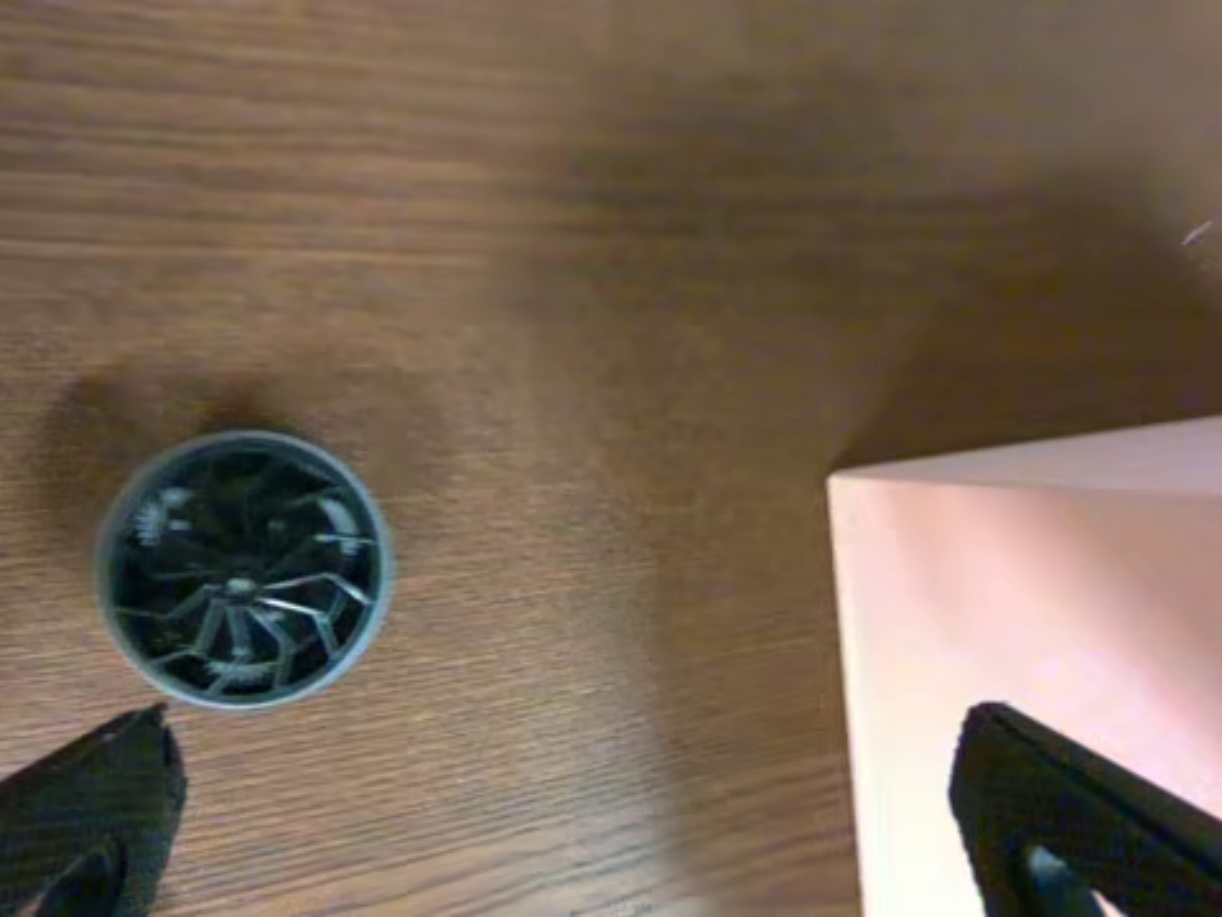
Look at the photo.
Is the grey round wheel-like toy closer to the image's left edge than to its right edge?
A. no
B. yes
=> B
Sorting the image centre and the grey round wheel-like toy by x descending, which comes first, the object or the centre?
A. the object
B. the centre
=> B
